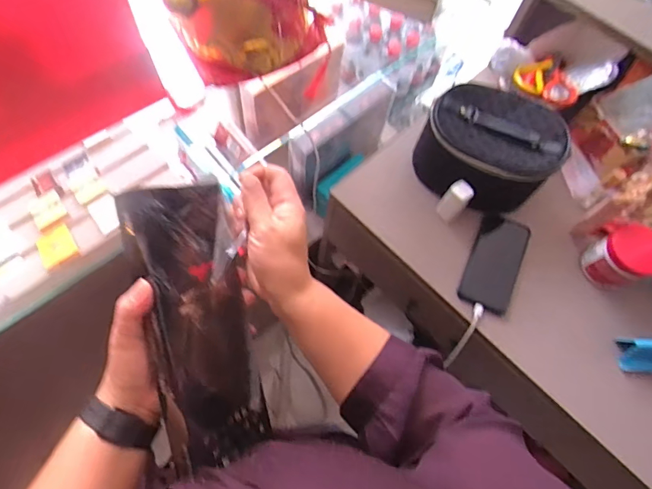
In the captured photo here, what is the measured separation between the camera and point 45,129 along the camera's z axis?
476mm

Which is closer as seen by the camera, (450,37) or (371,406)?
(371,406)

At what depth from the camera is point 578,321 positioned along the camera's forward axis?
75.7 centimetres

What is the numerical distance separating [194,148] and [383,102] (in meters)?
0.452

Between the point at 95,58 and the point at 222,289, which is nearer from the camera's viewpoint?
the point at 222,289

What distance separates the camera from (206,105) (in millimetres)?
1060

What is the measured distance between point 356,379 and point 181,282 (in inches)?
6.83

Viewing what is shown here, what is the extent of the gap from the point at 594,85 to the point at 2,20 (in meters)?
0.816

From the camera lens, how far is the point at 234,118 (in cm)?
105.1

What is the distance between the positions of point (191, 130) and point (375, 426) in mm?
841

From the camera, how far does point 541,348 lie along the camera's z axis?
0.839m

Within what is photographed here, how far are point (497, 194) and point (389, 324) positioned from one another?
25.08 inches

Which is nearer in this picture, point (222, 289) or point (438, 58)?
point (222, 289)

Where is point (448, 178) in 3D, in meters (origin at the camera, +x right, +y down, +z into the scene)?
(0.208, -0.113, 0.741)

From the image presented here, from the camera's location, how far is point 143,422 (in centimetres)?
35.0

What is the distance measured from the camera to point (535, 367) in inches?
33.96

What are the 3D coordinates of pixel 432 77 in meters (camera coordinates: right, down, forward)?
(0.307, -0.488, 1.266)

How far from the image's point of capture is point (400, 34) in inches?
44.52

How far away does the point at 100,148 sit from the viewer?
2.949ft

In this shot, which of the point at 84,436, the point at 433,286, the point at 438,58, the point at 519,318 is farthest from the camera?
the point at 438,58

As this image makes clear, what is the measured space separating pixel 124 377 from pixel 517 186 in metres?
0.620

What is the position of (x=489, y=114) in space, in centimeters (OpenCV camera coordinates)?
(25.2, -20.3, 68.1)

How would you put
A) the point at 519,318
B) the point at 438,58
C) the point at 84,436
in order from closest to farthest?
the point at 84,436 < the point at 519,318 < the point at 438,58
